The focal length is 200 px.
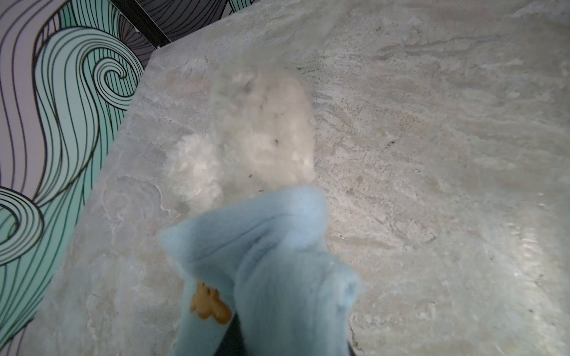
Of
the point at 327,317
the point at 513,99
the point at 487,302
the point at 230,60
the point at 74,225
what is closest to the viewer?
the point at 327,317

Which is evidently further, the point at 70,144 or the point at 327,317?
the point at 70,144

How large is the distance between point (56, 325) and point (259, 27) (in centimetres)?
51.0

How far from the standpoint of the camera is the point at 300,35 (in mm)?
279

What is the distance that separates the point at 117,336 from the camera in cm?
22.7

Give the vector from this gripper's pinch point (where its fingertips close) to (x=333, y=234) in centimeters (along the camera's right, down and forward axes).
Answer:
(4.6, -1.0, 7.5)

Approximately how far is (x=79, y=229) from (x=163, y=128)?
0.711 feet

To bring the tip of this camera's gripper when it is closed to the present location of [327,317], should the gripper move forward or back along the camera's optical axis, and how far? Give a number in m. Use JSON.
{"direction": "back", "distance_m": 0.028}

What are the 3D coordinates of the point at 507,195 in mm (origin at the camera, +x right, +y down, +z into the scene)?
(151, 8, 133)

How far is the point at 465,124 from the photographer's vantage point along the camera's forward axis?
15.8cm

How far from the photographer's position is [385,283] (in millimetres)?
143

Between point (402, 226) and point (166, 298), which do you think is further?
point (166, 298)

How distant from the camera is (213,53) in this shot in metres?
0.360

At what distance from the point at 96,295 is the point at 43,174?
0.813ft

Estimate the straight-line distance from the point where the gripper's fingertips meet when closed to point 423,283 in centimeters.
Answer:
10.6

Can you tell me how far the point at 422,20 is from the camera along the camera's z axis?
20.7 cm

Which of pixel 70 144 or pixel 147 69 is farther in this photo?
pixel 147 69

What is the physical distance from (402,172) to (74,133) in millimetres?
556

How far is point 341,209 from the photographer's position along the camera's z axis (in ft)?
0.571

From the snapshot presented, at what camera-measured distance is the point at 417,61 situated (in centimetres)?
19.3

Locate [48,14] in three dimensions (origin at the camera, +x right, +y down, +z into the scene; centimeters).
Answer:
(-42.2, -28.7, 36.4)

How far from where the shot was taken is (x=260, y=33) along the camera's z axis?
1.055 ft

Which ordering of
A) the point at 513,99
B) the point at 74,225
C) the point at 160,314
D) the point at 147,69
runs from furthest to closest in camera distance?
the point at 147,69 > the point at 74,225 > the point at 160,314 > the point at 513,99

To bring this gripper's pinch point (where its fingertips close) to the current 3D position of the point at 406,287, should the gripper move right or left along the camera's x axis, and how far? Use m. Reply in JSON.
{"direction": "right", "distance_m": 0.087}

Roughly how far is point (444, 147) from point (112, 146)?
52.4 centimetres

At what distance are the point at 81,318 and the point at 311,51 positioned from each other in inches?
17.51

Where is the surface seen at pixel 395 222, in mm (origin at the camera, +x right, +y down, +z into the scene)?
(89, 28, 154)
